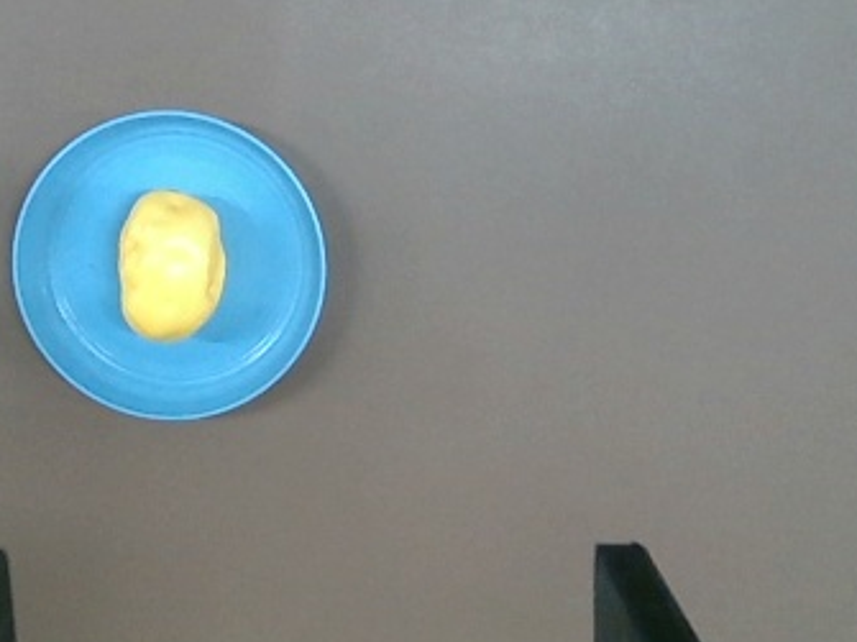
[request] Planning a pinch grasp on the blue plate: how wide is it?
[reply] ~198 mm
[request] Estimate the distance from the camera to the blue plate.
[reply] ~629 mm
